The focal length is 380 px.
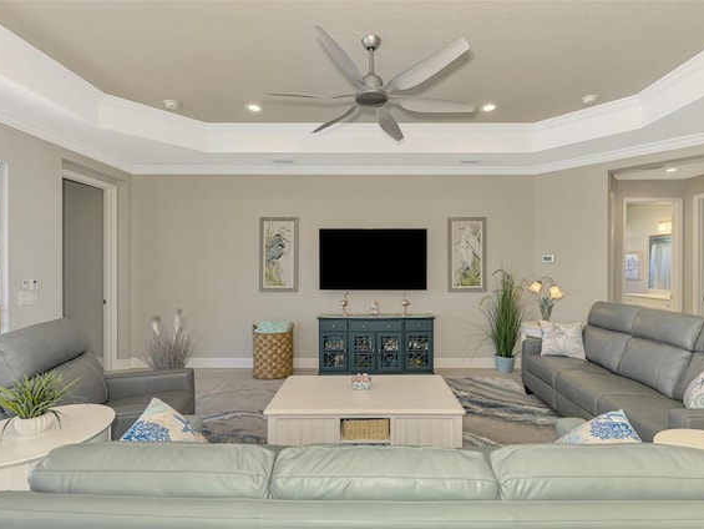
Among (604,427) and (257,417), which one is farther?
(257,417)

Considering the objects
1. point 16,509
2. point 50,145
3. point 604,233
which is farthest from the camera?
point 604,233

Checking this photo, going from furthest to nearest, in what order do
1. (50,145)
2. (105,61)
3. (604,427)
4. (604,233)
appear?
(604,233), (50,145), (105,61), (604,427)

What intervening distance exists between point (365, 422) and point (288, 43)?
2693mm

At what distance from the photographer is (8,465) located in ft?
4.92

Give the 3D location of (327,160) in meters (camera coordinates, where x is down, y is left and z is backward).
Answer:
(-1.27, 0.30, -4.68)

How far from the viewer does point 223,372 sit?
16.0ft

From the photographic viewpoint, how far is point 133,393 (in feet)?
9.12

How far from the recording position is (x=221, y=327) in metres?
5.09

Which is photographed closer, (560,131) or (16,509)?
(16,509)

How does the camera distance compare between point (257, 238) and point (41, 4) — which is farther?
point (257, 238)

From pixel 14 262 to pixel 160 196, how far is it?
1.99 m

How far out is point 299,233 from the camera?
5.07 metres

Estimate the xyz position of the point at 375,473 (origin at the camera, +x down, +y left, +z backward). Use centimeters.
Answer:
(57, -7, -105)

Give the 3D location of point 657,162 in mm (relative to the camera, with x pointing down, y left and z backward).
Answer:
(-1082, -3257, -3996)

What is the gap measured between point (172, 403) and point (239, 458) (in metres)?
1.77

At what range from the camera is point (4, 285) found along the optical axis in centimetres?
326

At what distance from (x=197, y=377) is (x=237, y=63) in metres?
3.53

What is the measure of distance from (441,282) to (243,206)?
2796 millimetres

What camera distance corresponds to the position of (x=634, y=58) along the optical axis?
2.85 m

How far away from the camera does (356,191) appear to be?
16.6 feet

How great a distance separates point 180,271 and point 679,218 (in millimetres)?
7045

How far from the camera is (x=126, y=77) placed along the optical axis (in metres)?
3.27
